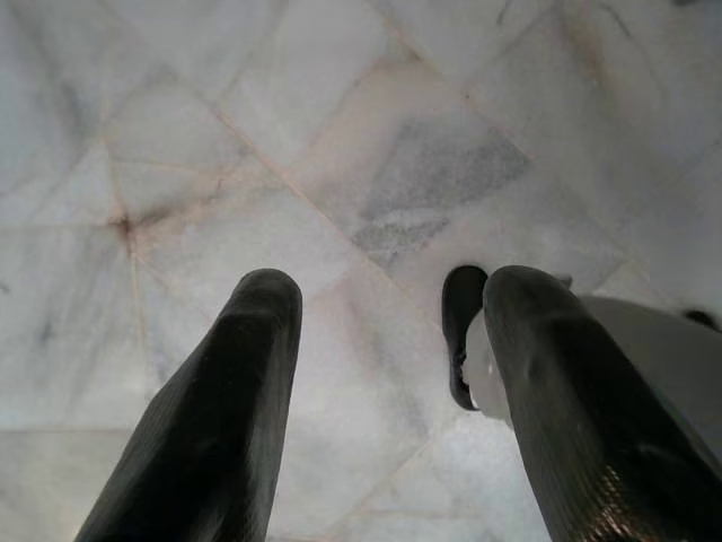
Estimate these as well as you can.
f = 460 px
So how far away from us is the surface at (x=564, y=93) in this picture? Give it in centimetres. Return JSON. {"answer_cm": 60.6}
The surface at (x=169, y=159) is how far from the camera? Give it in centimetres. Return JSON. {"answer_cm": 68.0}
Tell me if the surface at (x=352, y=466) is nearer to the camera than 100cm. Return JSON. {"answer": true}
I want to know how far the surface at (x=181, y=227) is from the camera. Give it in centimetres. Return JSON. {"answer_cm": 68.2}
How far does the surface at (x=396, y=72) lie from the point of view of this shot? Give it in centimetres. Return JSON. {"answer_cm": 63.2}
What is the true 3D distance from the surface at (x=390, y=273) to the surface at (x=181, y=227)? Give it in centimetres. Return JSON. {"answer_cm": 31.8}
